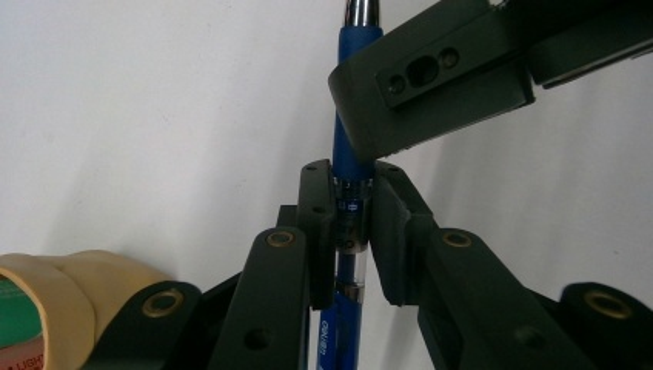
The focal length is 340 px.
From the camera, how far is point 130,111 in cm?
20.5

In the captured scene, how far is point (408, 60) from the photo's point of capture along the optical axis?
6.6 centimetres

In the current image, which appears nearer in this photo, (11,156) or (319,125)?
(319,125)

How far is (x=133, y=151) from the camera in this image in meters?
0.201

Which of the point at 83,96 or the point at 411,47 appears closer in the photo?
the point at 411,47

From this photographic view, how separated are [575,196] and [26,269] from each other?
0.239m

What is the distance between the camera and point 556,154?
0.170 meters

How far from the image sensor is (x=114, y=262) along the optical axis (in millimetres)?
164

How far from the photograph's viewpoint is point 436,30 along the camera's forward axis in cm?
6.1

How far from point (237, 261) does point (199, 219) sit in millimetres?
33

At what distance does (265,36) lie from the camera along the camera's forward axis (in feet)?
0.658

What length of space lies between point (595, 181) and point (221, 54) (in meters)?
0.216

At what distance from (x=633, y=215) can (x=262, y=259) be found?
7.42 inches

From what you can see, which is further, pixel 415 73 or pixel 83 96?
pixel 83 96

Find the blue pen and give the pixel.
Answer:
[350, 145]

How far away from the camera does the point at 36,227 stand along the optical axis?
0.202m

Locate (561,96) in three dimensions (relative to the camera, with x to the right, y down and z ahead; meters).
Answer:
(0.123, -0.047, 0.174)

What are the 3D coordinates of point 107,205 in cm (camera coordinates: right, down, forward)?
(-13.1, 1.2, 19.8)
